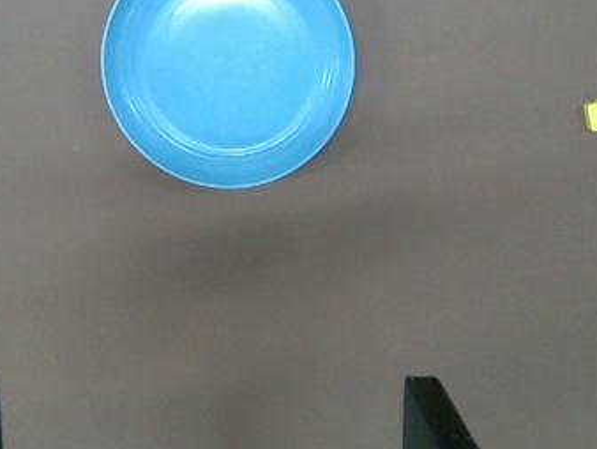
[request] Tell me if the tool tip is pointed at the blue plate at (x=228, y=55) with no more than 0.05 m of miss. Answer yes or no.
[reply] no
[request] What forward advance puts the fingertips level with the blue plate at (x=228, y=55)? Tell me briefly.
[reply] 0.392 m more.
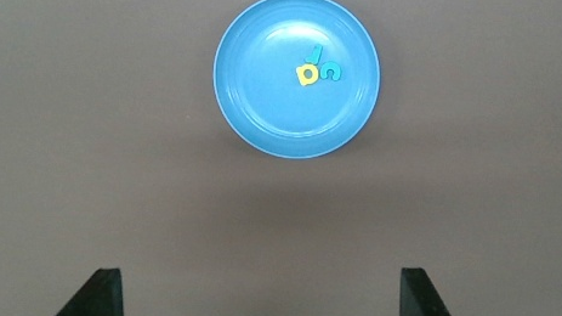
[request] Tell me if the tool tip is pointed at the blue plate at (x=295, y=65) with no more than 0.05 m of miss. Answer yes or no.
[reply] no
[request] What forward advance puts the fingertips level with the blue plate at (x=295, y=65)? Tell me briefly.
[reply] 0.416 m more.
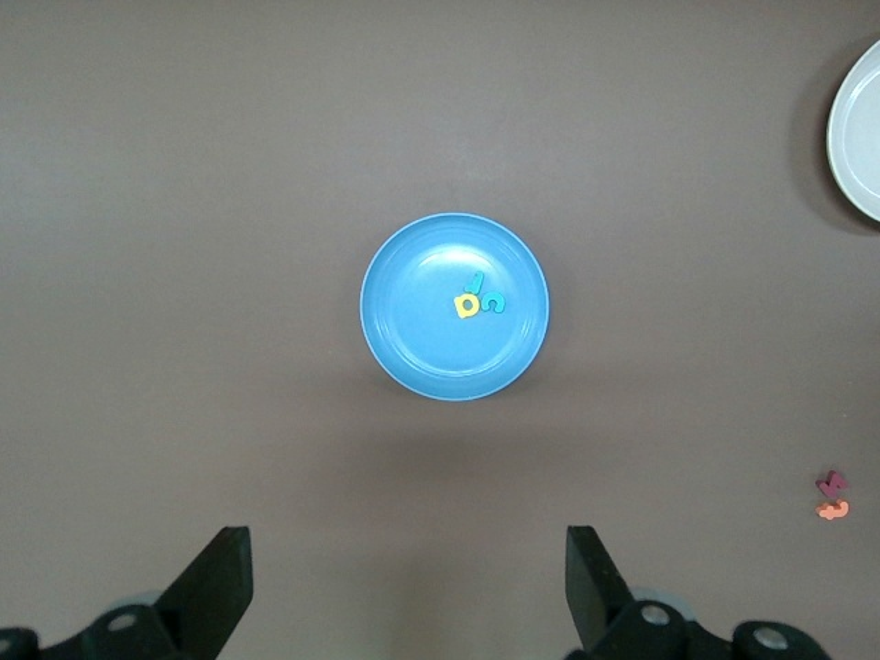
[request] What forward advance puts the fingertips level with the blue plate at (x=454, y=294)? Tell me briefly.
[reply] 0.414 m more.
